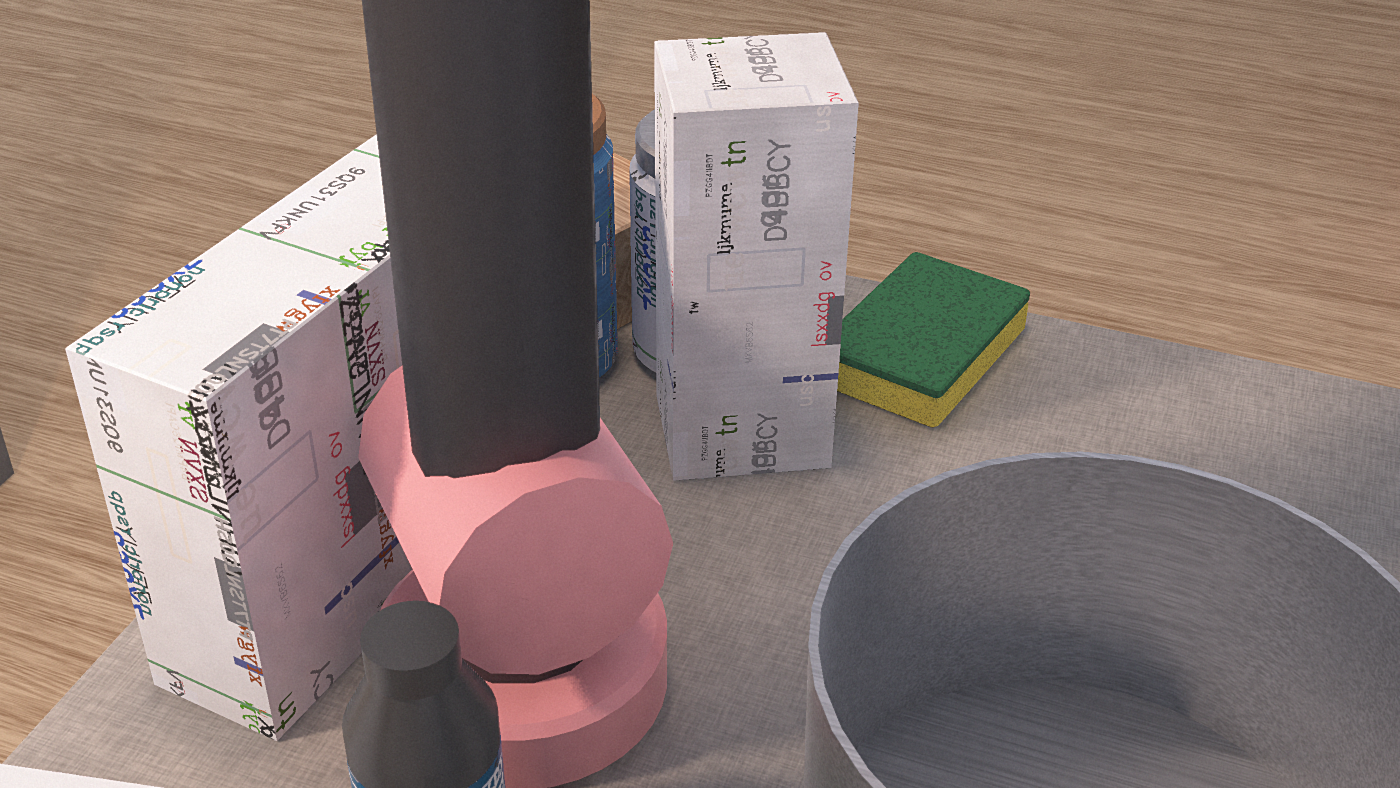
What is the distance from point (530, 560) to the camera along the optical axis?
559 millimetres

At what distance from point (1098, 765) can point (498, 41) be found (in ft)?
1.16

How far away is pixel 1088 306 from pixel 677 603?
6.163ft

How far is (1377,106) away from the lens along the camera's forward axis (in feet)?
9.83

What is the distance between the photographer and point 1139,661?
25.35 inches

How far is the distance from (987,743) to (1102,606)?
68mm

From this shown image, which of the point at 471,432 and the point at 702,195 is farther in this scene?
the point at 702,195

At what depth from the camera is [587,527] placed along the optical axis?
0.56 meters

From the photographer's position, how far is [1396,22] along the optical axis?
3.28 m

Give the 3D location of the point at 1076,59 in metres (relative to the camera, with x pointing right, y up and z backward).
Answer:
(0.704, 0.625, -3.136)

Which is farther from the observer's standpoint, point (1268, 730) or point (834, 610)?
point (1268, 730)

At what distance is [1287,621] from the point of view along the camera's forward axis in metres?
0.59

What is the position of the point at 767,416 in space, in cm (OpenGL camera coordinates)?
(3.0, -1.0, -74.7)

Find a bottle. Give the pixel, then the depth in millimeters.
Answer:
[420,707], 513 millimeters

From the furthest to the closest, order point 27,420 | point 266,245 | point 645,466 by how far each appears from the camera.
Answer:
1. point 27,420
2. point 645,466
3. point 266,245

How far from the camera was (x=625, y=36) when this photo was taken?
319.5 centimetres

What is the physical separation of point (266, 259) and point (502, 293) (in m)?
0.14

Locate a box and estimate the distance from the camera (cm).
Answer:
(750, 250), 69.3 cm

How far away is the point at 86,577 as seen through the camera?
6.519ft
